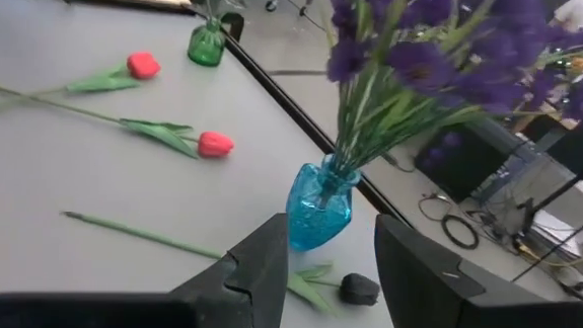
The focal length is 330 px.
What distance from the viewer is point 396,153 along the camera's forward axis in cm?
265.4

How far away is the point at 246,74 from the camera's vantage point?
68.0 cm

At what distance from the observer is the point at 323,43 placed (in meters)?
3.850

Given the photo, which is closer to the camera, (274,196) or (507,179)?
(274,196)

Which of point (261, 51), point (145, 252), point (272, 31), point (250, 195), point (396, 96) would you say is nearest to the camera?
point (396, 96)

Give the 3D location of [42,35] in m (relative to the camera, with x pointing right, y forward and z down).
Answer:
(-0.369, 0.498, -0.190)

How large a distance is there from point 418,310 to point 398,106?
180 millimetres

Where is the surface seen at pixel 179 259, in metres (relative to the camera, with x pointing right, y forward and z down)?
(-0.115, 0.342, 0.099)

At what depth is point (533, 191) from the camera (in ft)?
8.616

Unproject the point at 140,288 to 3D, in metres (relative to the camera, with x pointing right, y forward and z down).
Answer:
(-0.140, 0.307, 0.116)

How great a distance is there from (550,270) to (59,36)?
2.992 meters

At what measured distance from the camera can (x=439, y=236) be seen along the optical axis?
2068mm

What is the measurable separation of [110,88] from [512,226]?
2898mm

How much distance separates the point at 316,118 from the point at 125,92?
6.892 feet

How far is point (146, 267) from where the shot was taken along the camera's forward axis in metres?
0.322

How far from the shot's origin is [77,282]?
28.9 cm

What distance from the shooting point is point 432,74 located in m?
0.191

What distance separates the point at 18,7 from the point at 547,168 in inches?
121.38

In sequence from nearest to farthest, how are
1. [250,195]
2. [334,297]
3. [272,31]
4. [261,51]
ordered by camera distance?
[334,297], [250,195], [261,51], [272,31]

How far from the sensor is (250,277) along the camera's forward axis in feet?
0.206

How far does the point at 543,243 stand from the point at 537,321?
300.4 cm

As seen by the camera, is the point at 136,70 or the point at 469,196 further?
the point at 469,196

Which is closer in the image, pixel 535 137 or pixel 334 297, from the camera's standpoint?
pixel 334 297
